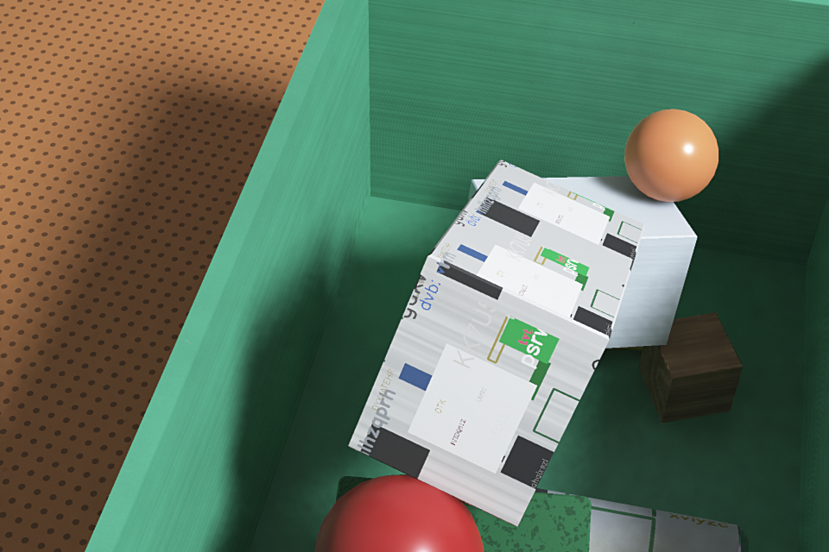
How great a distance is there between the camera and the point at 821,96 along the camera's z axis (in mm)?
684

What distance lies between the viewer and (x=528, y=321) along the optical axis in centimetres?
47.2

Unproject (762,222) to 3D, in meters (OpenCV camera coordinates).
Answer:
(0.185, -0.028, 0.750)

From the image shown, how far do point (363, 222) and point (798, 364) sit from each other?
0.24 m

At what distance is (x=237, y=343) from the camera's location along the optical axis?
0.56 meters

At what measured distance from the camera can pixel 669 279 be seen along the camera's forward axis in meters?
0.65

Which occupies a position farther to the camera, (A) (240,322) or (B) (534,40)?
(B) (534,40)

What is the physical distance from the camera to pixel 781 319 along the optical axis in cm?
73.8

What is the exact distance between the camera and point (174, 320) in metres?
0.74

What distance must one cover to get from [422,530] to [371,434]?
0.04 metres

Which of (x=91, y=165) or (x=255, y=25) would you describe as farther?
(x=255, y=25)

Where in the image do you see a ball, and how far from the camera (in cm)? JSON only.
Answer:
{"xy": [671, 155], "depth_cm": 63.0}

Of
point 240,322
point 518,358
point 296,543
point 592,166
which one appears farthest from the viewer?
point 592,166

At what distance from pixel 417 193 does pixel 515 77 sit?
4.10 inches

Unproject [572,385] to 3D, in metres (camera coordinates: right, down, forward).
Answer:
(0.053, 0.037, 0.475)

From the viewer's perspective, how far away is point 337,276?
0.74 meters

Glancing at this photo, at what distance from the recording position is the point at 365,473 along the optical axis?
667 mm

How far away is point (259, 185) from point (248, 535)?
0.17 metres
